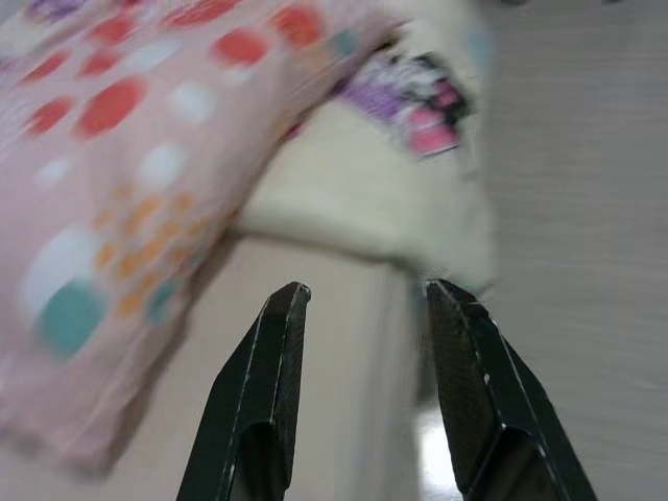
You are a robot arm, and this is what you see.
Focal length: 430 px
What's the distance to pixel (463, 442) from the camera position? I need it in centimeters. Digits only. 8.0
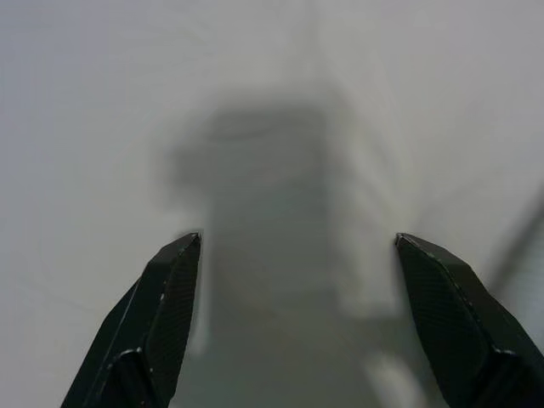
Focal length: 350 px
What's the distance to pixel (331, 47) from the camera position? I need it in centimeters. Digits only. 12.1
